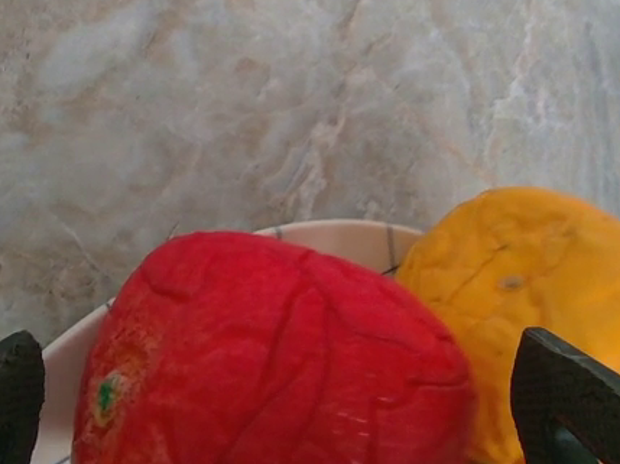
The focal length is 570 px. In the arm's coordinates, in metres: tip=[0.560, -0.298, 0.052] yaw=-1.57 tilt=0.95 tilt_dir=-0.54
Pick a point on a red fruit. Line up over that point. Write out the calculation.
Red fruit: pixel (272, 388)
Where the gripper would land: (277, 361)
Offset right in the picture ≈ -0.013 m
Offset up in the picture ≈ -0.002 m
Picture right, in the arm's axes = (cos(yaw), sin(yaw)) = (cos(-1.57), sin(-1.57)) = (0.001, -1.000)
Picture up, in the arm's axes = (-sin(yaw), cos(yaw)) = (1.000, 0.001)
Move = offset right * picture right + offset up * picture up = -0.013 * (0.001, -1.000) + (-0.002) * (1.000, 0.001) = (-0.002, 0.013) m
Target = tip + move = (0.560, -0.298) + (-0.002, 0.013) = (0.558, -0.285) m
Distance to move = sqrt((-0.002)^2 + 0.013^2) = 0.013 m
Already lined up (within 0.02 m)? 0.013 < 0.02, so yes
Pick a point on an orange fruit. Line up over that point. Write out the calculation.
Orange fruit: pixel (562, 307)
Where the gripper would land: (277, 361)
Offset right in the picture ≈ 0.050 m
Offset up in the picture ≈ 0.009 m
Picture right, in the arm's axes = (cos(yaw), sin(yaw)) = (cos(-1.57), sin(-1.57)) = (0.001, -1.000)
Picture up, in the arm's axes = (-sin(yaw), cos(yaw)) = (1.000, 0.001)
Move = offset right * picture right + offset up * picture up = 0.050 * (0.001, -1.000) + 0.009 * (1.000, 0.001) = (0.009, -0.050) m
Target = tip + move = (0.560, -0.298) + (0.009, -0.050) = (0.569, -0.348) m
Distance to move = sqrt(0.009^2 + (-0.050)^2) = 0.051 m
Already lined up (within 0.02 m)? 0.051 >= 0.02, so no
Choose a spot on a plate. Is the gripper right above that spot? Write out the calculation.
Plate: pixel (343, 234)
Where the gripper would land: (277, 361)
Offset right in the picture ≈ 0.042 m
Offset up in the picture ≈ 0.030 m
Picture right, in the arm's axes = (cos(yaw), sin(yaw)) = (cos(-1.57), sin(-1.57)) = (0.001, -1.000)
Picture up, in the arm's axes = (-sin(yaw), cos(yaw)) = (1.000, 0.001)
Move = offset right * picture right + offset up * picture up = 0.042 * (0.001, -1.000) + 0.030 * (1.000, 0.001) = (0.030, -0.042) m
Target = tip + move = (0.560, -0.298) + (0.030, -0.042) = (0.590, -0.340) m
Distance to move = sqrt(0.030^2 + (-0.042)^2) = 0.052 m
Lined up (within 0.02 m)? 0.052 >= 0.02, so no
